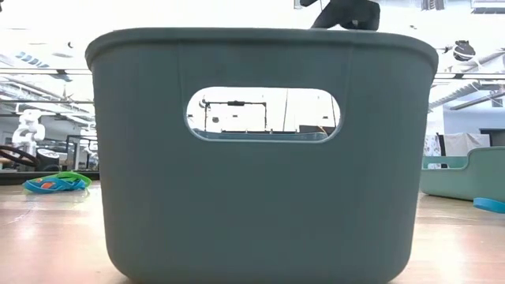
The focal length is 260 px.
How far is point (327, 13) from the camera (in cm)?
32.3
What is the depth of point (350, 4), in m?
0.318
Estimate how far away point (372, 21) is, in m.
0.344
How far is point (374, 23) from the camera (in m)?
0.350
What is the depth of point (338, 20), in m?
0.319
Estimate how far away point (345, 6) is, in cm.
31.9
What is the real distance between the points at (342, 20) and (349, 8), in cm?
1.5
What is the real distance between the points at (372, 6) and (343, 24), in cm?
5.1
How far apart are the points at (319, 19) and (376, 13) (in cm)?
8.3
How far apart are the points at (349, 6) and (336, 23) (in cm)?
2.4
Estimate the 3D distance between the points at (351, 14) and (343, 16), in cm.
1.2
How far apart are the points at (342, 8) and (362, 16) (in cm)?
3.4
